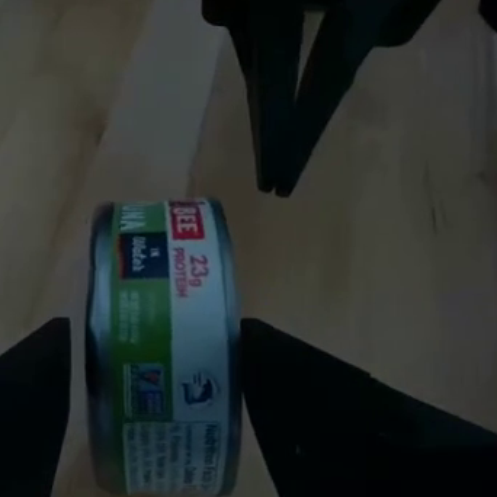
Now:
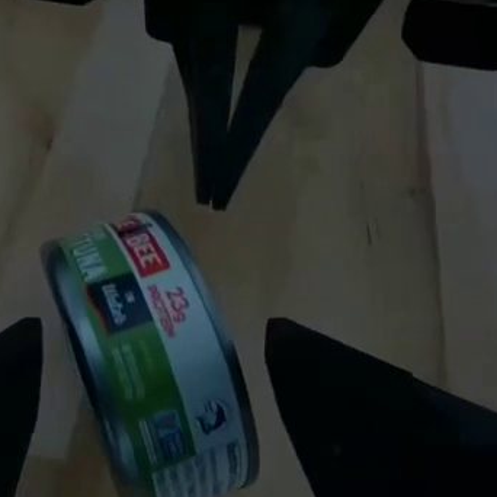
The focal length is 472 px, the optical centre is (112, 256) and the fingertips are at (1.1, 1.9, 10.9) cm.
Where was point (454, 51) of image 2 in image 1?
out of view
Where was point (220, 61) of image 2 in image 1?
[283, 41]
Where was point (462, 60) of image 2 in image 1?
out of view
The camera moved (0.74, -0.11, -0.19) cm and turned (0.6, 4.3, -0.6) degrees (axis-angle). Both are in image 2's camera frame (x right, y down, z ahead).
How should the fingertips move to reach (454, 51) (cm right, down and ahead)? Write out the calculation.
Same point in image 1: out of view, so can't triangulate
Depth ≈ 16.1 cm
Right of the camera ≈ 11.8 cm
Down from the camera ≈ -7.1 cm
Offset = (right, down, depth) - fingertips = (11.8, -7.1, 16.1) - (1.1, 1.9, 10.9) = (10.7, -9.0, 5.2) cm
Between the fingers? no
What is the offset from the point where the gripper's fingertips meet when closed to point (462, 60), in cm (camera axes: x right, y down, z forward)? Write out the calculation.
Same point in image 1: out of view, so can't triangulate
Depth ≈ 16.1 cm
Right of the camera ≈ 12.1 cm
Down from the camera ≈ -6.8 cm
Offset = (right, down, depth) - fingertips = (12.1, -6.8, 16.1) - (1.1, 1.9, 10.9) = (11.0, -8.7, 5.2) cm
Between the fingers? no
